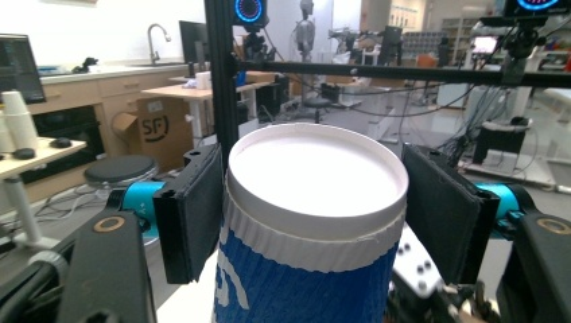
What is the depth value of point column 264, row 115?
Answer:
414.7 cm
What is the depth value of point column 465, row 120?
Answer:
278.3 cm
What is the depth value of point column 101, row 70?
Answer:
247.0 cm
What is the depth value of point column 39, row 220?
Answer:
189.3 cm
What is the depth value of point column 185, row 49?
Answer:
260.9 cm
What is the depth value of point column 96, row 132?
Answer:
243.6 cm
